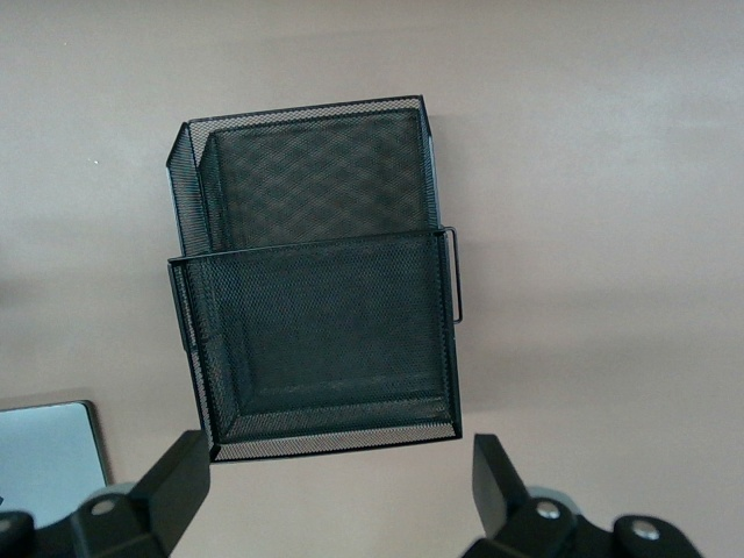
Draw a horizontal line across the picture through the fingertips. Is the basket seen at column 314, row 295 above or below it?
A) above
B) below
A
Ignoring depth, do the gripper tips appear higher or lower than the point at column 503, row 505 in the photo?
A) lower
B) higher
B
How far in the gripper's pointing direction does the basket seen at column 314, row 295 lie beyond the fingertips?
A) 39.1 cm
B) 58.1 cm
A
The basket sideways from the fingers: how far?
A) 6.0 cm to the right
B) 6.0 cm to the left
B
